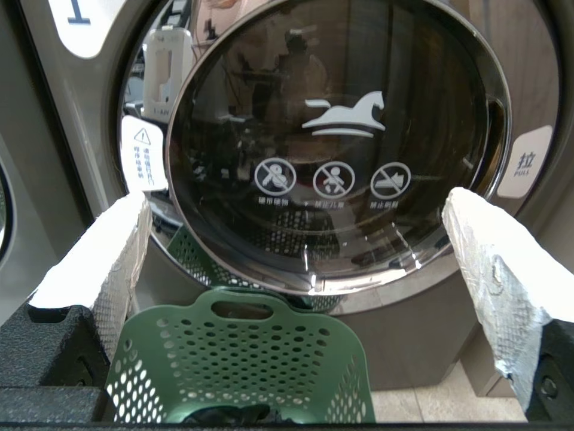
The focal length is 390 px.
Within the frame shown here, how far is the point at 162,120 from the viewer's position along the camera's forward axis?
43.3cm

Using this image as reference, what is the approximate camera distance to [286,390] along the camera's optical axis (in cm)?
75.6

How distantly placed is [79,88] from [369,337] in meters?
0.591

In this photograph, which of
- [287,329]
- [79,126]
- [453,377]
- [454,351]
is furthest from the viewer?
[453,377]

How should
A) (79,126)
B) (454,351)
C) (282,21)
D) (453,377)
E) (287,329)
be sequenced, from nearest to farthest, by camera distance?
(282,21)
(79,126)
(287,329)
(454,351)
(453,377)

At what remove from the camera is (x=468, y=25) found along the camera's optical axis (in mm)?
399

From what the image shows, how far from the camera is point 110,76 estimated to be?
403 mm

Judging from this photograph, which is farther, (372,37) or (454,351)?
(454,351)

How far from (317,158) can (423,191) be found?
6.02 inches

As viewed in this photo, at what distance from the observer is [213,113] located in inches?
17.17

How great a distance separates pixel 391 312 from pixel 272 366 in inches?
9.30

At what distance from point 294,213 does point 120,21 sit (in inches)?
11.73

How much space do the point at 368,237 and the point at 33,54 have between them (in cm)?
48.4

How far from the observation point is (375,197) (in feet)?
1.713

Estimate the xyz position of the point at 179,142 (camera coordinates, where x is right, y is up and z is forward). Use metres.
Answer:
(-0.126, 0.086, 0.451)

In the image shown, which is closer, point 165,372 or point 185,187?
point 185,187

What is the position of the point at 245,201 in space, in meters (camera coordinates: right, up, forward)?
(-0.056, 0.019, 0.514)

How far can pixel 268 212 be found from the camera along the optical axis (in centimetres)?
52.7

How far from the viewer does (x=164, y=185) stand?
480 millimetres

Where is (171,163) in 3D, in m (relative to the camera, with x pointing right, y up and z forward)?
(-0.140, 0.063, 0.466)

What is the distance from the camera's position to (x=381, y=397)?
33.26 inches

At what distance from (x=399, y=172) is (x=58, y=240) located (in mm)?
502

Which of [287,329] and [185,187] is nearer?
[185,187]
